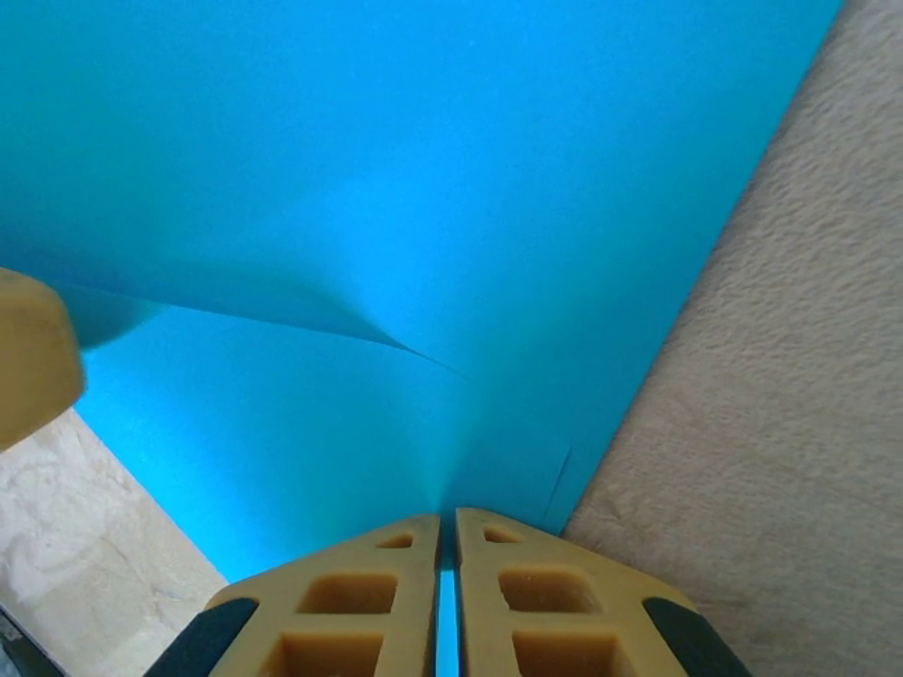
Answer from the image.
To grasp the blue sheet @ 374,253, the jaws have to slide left.
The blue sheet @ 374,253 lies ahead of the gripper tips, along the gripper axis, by 1 cm.
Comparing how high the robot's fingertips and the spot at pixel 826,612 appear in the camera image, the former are higher.
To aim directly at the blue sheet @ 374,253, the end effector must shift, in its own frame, up.
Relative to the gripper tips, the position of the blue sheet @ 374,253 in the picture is higher.
